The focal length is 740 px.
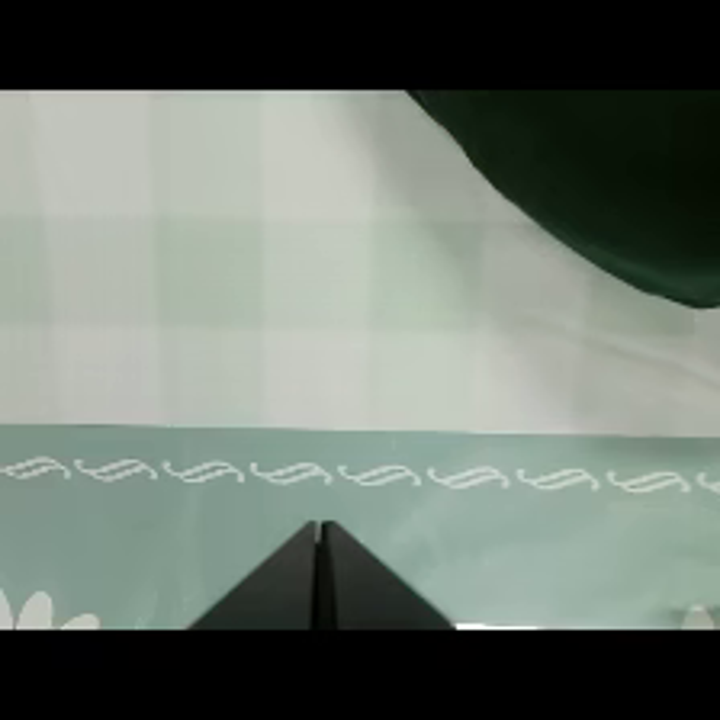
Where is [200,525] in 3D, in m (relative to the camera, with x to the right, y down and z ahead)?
(-0.049, 0.055, 0.324)

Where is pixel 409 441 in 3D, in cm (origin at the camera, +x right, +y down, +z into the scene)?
(4.1, 1.8, 30.9)

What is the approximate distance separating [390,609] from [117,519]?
0.694 feet

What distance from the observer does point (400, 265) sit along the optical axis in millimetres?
285

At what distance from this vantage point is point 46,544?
1.077 ft

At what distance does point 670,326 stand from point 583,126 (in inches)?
3.41

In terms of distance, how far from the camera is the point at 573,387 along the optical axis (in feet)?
0.981

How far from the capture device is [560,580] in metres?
0.328

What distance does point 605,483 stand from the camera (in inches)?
12.34

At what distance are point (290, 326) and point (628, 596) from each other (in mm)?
193

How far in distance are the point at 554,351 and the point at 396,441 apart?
0.073 metres

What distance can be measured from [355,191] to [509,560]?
0.173 meters

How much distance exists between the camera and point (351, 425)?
307mm

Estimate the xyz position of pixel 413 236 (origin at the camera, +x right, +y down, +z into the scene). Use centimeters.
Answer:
(3.8, -6.3, 28.2)

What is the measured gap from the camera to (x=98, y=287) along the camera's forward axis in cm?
29.0

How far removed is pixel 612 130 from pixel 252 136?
12.7cm

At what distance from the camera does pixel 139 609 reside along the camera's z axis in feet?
1.108

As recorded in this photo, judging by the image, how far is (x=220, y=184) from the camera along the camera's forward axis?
0.277 m
